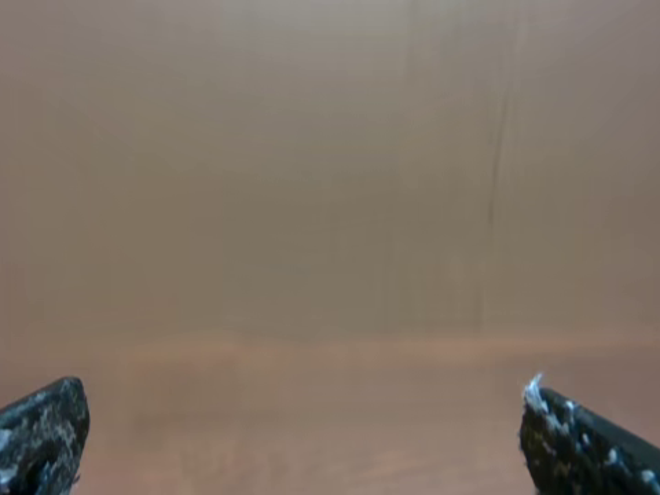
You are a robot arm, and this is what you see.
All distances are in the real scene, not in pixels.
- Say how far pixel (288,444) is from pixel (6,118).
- Somewhere around 21.4 inches.
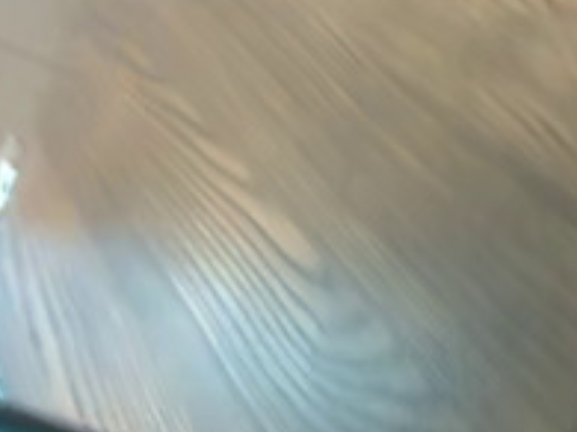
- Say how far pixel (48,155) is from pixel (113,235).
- Somewhere around 6.7 inches.
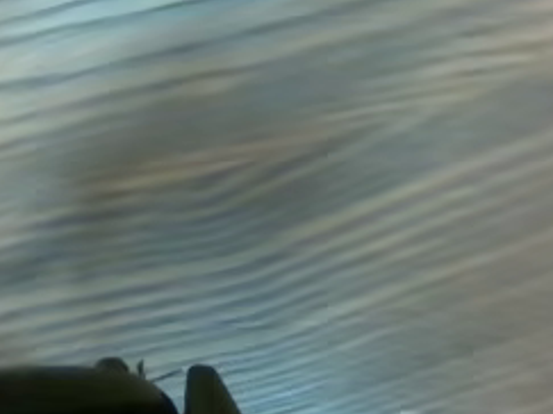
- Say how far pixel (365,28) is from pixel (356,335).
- Somewhere around 2.8 inches.
